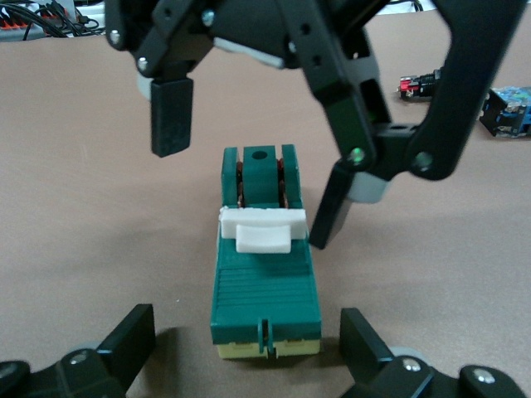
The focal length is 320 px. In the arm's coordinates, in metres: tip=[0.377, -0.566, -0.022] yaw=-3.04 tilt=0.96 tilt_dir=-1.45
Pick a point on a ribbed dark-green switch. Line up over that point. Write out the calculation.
Ribbed dark-green switch: pixel (264, 265)
Going straight down, the gripper lands at: (247, 324)
Offset right in the image ≈ 0.011 m
Offset up in the image ≈ 0.005 m
Image right, in the arm's axes = (cos(yaw), sin(yaw)) = (cos(-3.04), sin(-3.04)) = (-0.995, -0.101)
Image up, in the arm's axes = (-sin(yaw), cos(yaw)) = (0.101, -0.995)
Move = offset right × image right + offset up × image up = 0.011 × (-0.995, -0.101) + 0.005 × (0.101, -0.995) = (-0.010, -0.006) m
Target = tip + move = (0.377, -0.566) + (-0.010, -0.006) = (0.367, -0.572) m
Distance to move = √((-0.010)² + (-0.006)²) = 0.012 m
Lined up to begin with (within 0.02 m)? 0.012 < 0.02, so yes
